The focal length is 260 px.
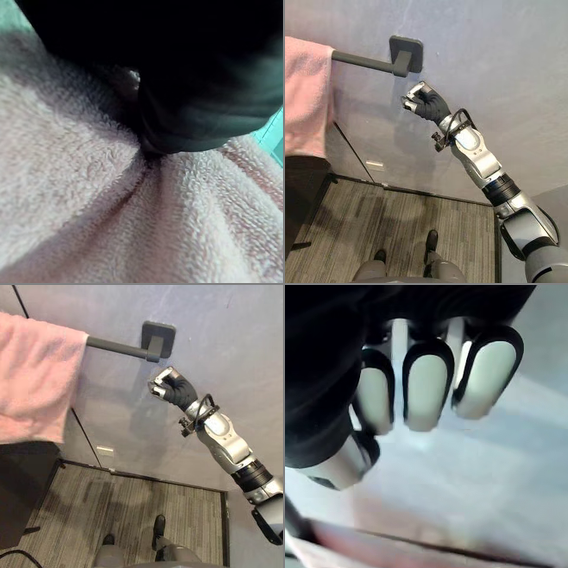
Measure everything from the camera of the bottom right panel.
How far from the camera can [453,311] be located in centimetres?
7.6

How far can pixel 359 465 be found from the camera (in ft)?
0.31

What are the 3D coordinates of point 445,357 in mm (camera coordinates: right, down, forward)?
(6, -22, 84)

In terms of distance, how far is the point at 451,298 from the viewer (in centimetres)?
7.2

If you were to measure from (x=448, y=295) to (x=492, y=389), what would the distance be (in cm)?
3.7

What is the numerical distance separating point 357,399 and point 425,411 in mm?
27

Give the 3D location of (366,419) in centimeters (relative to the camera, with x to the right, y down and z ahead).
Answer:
(-2.4, -0.3, 10.0)

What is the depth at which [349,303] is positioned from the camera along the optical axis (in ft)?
0.17

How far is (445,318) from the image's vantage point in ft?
0.26

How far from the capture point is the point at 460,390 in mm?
99

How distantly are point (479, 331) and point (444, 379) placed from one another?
19 millimetres

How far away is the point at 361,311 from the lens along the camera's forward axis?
62 mm

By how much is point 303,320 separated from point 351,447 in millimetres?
50

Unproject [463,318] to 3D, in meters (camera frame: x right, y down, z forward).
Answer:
(0.011, -0.034, 0.081)

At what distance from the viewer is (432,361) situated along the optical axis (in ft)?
0.28

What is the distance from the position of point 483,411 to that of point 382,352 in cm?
4.6

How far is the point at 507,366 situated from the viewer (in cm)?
8.8
